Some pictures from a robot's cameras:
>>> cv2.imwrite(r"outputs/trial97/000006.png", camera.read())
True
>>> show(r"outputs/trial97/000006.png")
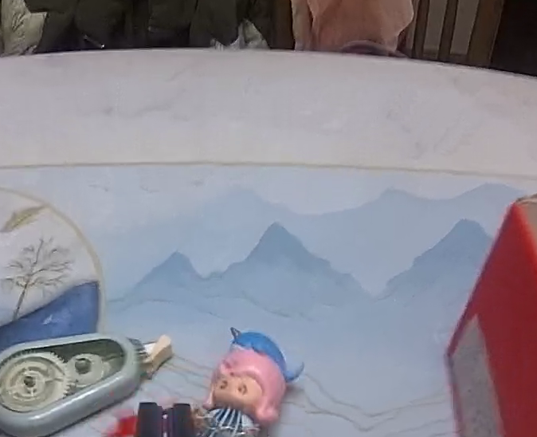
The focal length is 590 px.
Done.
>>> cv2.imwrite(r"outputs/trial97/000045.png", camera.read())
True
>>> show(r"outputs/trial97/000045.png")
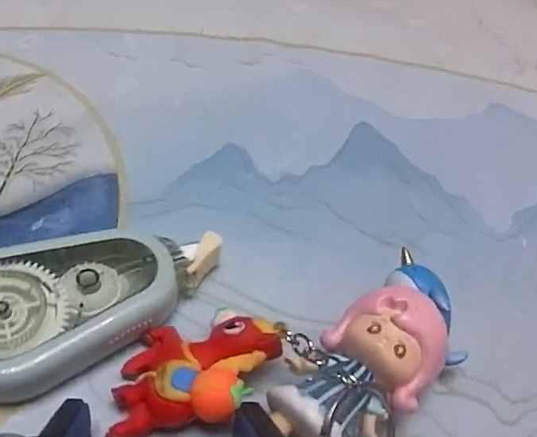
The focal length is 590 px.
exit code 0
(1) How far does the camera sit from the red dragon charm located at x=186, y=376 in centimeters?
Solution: 15.2
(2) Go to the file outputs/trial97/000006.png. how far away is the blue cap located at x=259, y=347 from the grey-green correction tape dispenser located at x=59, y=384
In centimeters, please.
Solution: 9.8
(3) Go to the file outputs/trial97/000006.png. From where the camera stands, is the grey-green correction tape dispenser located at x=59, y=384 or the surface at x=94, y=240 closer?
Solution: grey-green correction tape dispenser located at x=59, y=384
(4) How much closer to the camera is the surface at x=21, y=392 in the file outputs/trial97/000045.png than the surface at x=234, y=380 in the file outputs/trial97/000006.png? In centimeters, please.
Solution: 10.2
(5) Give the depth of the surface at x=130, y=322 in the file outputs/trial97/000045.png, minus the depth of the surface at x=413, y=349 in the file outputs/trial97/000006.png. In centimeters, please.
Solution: -14.4
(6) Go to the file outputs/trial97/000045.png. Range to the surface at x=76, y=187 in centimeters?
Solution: 22.1
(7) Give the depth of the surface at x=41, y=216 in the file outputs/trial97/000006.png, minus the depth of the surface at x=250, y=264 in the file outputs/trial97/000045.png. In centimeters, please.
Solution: 16.4
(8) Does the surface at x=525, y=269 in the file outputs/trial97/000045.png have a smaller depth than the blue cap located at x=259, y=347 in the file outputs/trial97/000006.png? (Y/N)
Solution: Y
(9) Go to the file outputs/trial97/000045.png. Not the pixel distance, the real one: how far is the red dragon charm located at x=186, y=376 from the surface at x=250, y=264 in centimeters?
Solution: 6.3
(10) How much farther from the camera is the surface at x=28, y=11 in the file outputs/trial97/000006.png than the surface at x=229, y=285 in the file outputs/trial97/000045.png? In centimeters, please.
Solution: 89.8
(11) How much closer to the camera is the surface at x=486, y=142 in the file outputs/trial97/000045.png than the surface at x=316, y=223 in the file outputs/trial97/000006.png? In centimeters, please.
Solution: 10.2
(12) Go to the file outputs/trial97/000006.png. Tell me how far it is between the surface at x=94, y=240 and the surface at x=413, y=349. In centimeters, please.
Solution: 20.2
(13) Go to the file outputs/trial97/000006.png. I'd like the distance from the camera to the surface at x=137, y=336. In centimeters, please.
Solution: 30.7
